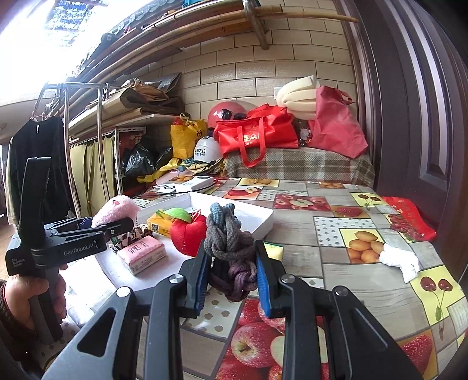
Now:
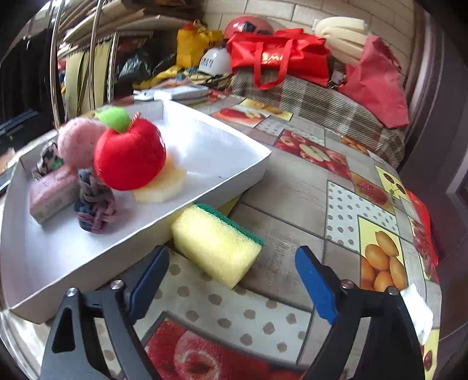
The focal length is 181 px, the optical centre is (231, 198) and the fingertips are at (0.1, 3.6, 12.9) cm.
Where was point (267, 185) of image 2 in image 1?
[276, 230]
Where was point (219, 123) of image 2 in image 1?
[233, 201]
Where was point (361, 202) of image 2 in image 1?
[340, 220]
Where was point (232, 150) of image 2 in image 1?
[249, 216]
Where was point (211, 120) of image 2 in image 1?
[227, 200]
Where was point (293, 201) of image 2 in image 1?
[293, 234]
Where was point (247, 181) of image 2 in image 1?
[264, 229]
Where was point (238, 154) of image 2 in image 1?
[253, 217]
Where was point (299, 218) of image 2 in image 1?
[300, 241]
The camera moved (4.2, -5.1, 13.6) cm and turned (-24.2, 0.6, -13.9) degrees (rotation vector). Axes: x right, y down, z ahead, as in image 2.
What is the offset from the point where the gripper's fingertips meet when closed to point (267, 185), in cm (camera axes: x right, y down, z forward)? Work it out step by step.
Match in image 1: (276, 230)
Lens distortion: too large to triangulate
Estimated depth ≈ 22.1 cm
Right of the camera = (x − centre x) × depth / focal length = (267 − 231) × 22.1 / 181 = 4.4 cm
Down from the camera = (y − centre y) × depth / focal length = (185 − 198) × 22.1 / 181 = -1.6 cm
From the fingertips = (right, down, depth) − fingertips = (4.4, -1.6, 22.1) − (0.1, 3.6, 12.9) = (4.3, -5.2, 9.2) cm
Would the fingertips close on that exact spot? no
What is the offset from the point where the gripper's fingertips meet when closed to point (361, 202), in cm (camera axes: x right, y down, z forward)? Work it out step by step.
Match in image 1: (340, 220)
Lens distortion: too large to triangulate
Estimated depth ≈ 23.5 cm
Right of the camera ≈ 20.7 cm
Down from the camera ≈ 0.6 cm
From the fingertips = (right, down, depth) − fingertips = (20.7, 0.6, 23.5) − (0.1, 3.6, 12.9) = (20.6, -3.0, 10.6) cm
Would the fingertips close on that exact spot? no
